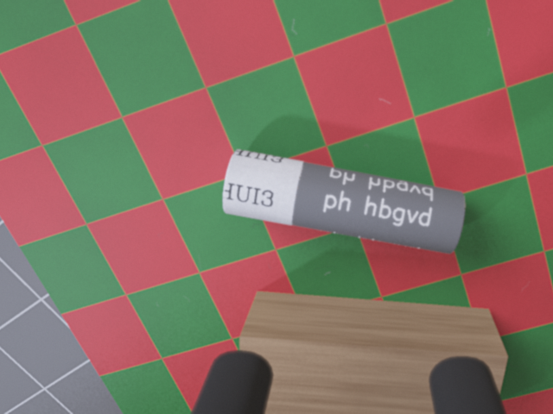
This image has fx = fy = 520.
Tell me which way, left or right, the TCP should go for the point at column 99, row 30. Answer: My answer: left.
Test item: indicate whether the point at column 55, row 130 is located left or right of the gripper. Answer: Going by the photo, left.
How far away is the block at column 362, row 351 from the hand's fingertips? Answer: 0.04 m in a straight line.
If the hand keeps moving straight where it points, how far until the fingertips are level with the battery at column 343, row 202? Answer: Approximately 0.04 m.
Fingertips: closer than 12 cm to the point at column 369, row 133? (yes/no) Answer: Yes
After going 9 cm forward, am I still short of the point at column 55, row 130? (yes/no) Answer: No
